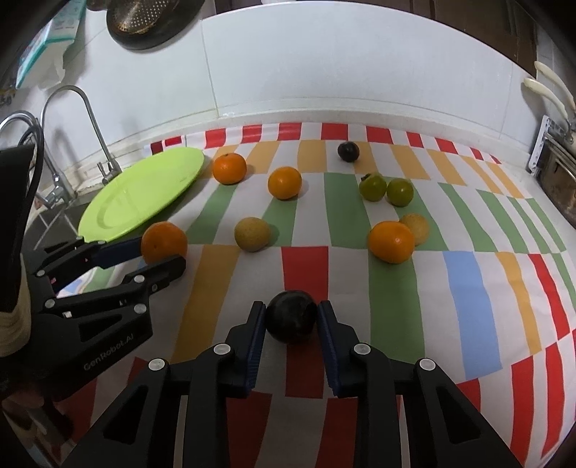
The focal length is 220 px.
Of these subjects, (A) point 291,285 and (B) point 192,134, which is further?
(B) point 192,134

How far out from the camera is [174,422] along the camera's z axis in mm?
48

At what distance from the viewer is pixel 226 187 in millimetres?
246

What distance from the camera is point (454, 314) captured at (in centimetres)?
12.3

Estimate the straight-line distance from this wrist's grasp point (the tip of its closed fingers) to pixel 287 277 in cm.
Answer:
3.3

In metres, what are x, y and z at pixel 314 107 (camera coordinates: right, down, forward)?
(0.038, -0.237, 0.318)

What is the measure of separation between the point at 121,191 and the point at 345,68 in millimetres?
417

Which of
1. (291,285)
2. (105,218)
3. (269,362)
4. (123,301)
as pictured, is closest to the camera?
(123,301)

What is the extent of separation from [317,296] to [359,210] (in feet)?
0.321

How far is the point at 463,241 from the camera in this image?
0.539 ft

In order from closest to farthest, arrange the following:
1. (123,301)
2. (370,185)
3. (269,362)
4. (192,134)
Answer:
(123,301)
(269,362)
(370,185)
(192,134)

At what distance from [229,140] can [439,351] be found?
402 mm

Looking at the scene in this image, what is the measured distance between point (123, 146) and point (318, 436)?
596 mm

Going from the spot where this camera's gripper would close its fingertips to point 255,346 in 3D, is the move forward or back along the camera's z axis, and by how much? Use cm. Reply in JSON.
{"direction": "back", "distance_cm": 4.8}

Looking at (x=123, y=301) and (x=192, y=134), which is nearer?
(x=123, y=301)

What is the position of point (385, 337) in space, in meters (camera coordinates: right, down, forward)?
(0.059, 0.055, 0.121)

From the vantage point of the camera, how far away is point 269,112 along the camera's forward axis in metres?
0.324

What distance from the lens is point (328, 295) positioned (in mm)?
145

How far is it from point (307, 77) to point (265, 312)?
355mm

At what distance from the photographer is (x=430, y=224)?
182 millimetres

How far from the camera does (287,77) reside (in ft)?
0.932

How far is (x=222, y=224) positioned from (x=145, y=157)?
0.354 metres

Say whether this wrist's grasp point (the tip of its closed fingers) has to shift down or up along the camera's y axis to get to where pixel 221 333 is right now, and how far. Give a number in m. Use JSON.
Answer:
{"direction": "down", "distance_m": 0.019}

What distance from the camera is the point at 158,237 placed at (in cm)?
14.7

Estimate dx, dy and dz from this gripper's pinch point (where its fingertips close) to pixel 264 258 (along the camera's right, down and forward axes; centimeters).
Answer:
(-2.2, -2.8, 4.2)

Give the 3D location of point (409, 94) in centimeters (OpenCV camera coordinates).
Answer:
(20.3, -26.4, 27.4)

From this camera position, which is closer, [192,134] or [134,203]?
[134,203]
